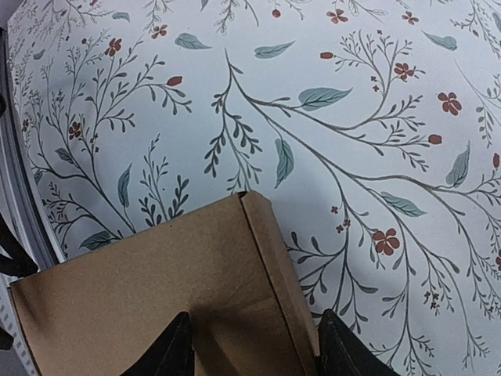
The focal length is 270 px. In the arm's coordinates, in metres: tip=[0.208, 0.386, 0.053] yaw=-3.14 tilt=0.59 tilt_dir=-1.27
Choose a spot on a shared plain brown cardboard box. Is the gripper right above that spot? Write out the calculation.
Shared plain brown cardboard box: pixel (216, 264)
Going straight down, the gripper lands at: (254, 324)
Offset right in the image: about -0.012 m
Offset up in the image: about 0.024 m
Image right, in the arm's axes = (cos(yaw), sin(yaw)) = (cos(-3.14), sin(-3.14)) = (-1.000, -0.002)
Image up, in the arm's axes = (-sin(yaw), cos(yaw)) = (0.002, -1.000)
Move = offset right * image right + offset up * image up = -0.012 * (-1.000, -0.002) + 0.024 * (0.002, -1.000) = (0.012, -0.024) m
Target = tip + move = (0.208, 0.386) + (0.012, -0.024) = (0.220, 0.362) m
Distance to move = sqrt(0.012^2 + (-0.024)^2) = 0.027 m
Lined up (within 0.02 m)? 0.027 >= 0.02, so no
